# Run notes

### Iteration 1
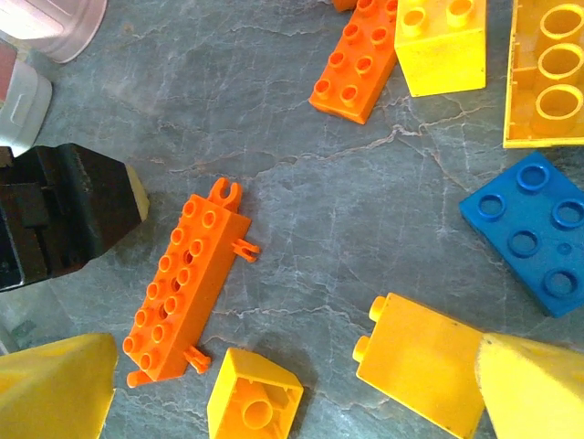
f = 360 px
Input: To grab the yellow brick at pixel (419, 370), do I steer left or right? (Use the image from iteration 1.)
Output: Right.

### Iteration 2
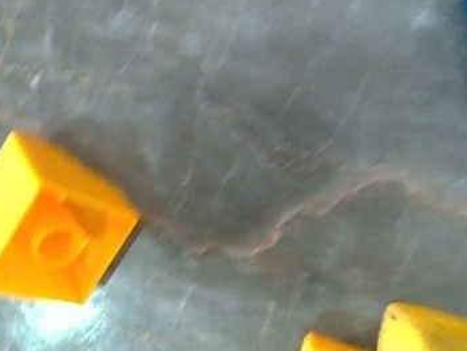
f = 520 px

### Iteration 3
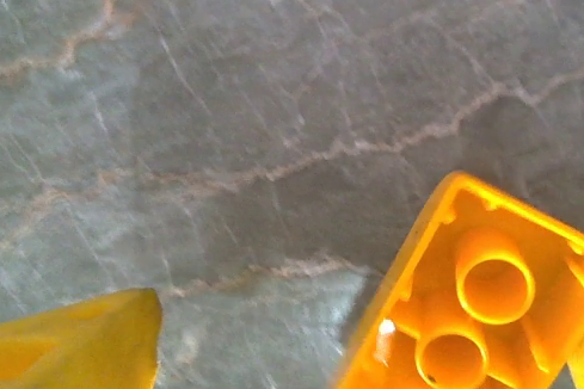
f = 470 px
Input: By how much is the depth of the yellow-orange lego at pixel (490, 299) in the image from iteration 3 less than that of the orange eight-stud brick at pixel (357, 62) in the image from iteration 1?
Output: 8.9 cm.
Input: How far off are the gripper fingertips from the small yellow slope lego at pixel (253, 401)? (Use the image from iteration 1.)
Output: 7.3 cm.
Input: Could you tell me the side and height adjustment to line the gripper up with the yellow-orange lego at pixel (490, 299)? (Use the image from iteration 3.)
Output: 2.3 cm to the right, 0.9 cm up.
